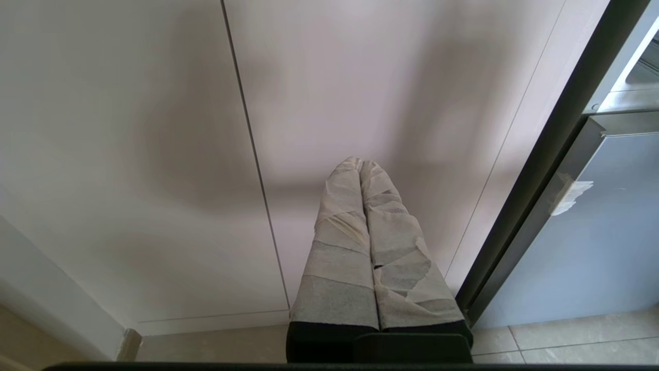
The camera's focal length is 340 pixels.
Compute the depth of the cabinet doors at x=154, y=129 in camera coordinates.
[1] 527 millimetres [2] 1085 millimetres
[1] 527 millimetres
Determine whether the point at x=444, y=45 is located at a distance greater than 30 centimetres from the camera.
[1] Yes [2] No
[1] Yes
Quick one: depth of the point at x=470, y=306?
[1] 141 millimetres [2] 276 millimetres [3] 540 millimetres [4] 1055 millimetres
[4] 1055 millimetres
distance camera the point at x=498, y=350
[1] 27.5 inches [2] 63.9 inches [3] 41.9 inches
[3] 41.9 inches
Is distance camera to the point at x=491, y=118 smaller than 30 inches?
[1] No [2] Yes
[2] Yes
